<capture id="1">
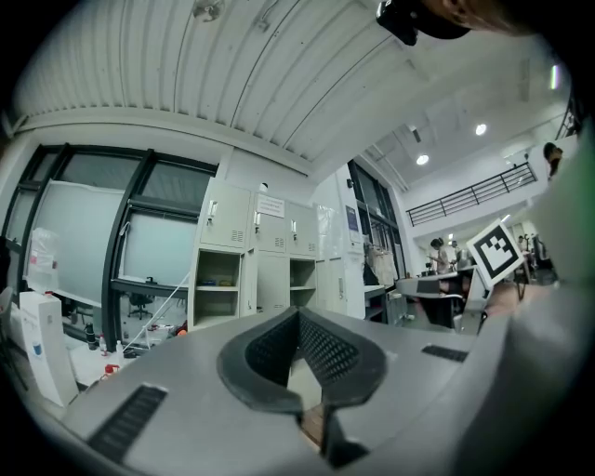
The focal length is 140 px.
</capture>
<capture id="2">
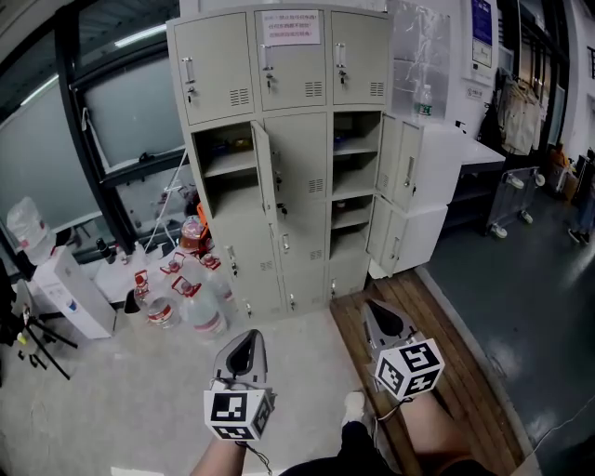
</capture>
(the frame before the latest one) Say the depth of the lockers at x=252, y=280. Approximately 58 cm.
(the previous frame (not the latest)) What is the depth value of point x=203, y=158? Close to 146 cm.
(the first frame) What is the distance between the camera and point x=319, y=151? Roughly 181 cm from the viewpoint.
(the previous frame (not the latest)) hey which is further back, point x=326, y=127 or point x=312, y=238 It's point x=326, y=127.
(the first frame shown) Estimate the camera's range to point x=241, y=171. I'd estimate 146 cm.
